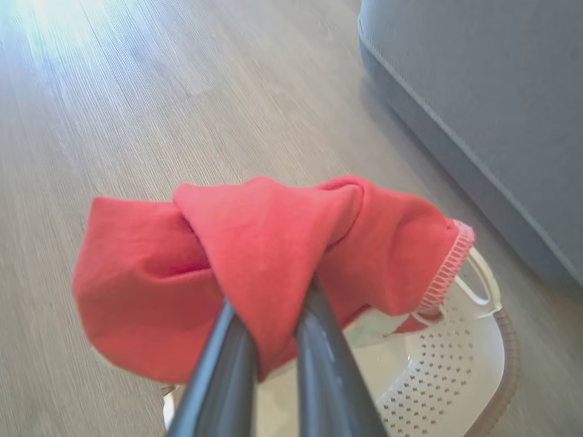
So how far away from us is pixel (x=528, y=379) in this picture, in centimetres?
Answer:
It's about 42.6 centimetres away.
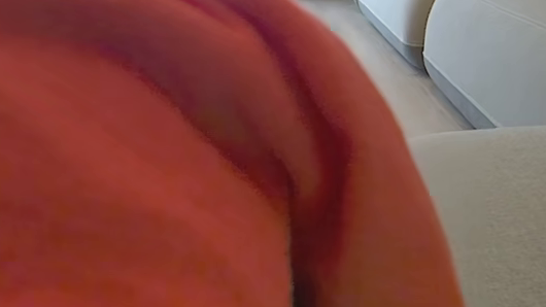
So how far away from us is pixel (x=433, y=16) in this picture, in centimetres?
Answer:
It's about 153.7 centimetres away.
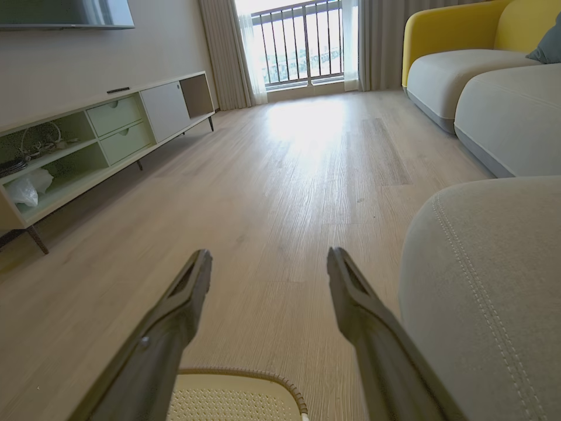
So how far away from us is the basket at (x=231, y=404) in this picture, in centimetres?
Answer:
It's about 45.4 centimetres away.
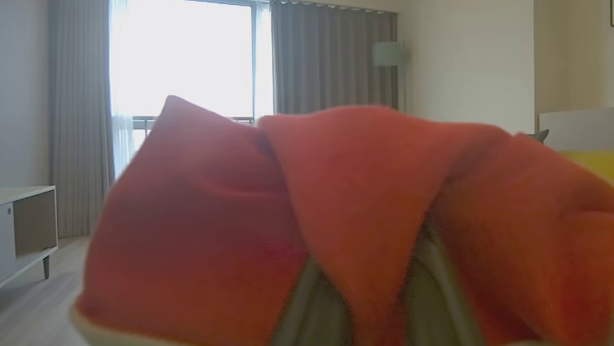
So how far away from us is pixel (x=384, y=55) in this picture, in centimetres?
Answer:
It's about 350.6 centimetres away.
